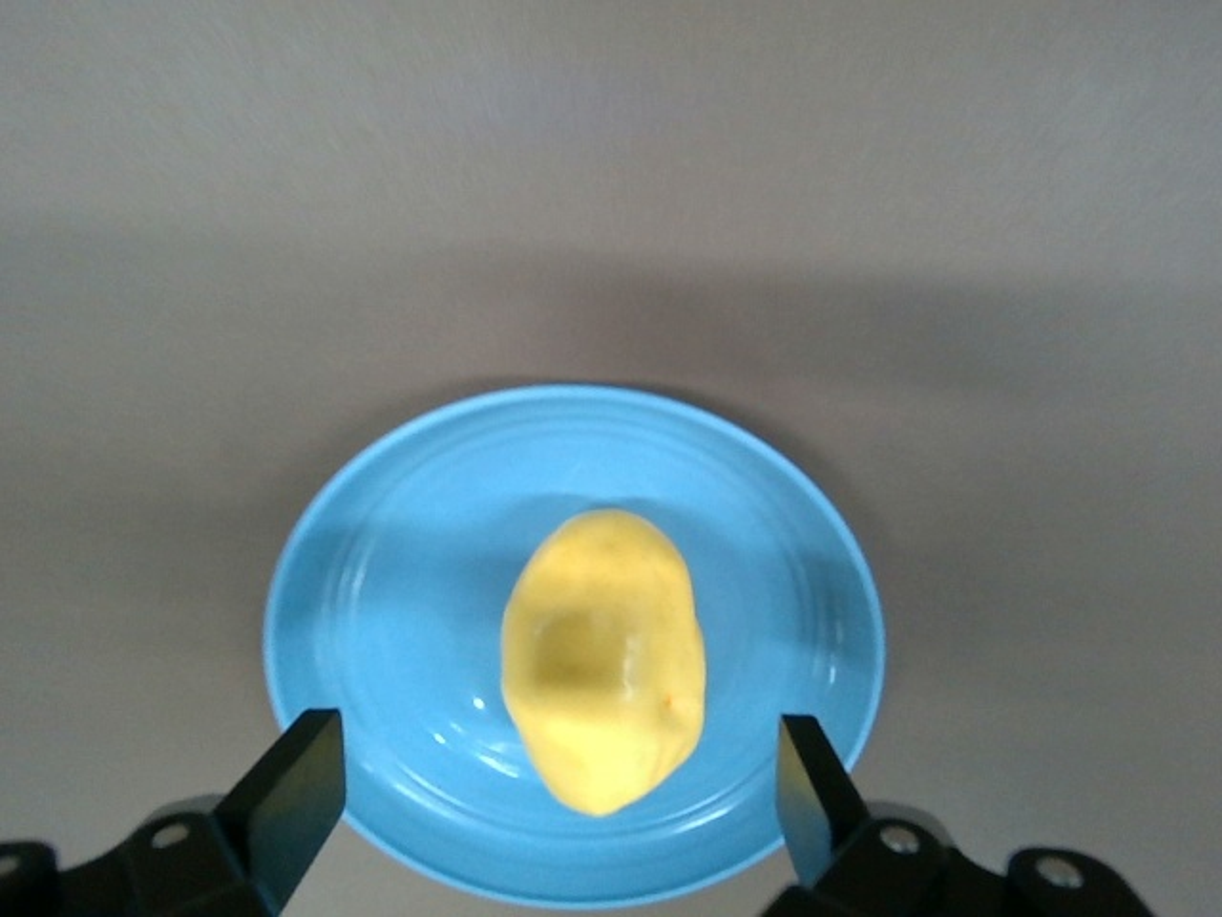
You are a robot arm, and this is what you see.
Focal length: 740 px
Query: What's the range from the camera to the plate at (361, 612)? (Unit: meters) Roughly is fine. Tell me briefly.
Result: The plate at (361, 612) is at a depth of 0.25 m.
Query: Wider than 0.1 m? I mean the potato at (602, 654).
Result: No
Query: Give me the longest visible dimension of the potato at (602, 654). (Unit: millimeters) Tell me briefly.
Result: The length of the potato at (602, 654) is about 87 mm.
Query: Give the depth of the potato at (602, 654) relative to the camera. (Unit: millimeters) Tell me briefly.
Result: Along the camera's viewing axis, the potato at (602, 654) is 199 mm out.
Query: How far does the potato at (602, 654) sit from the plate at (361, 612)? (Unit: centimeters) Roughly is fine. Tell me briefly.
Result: The 3D distance between the plate at (361, 612) and the potato at (602, 654) comes to 9 cm.
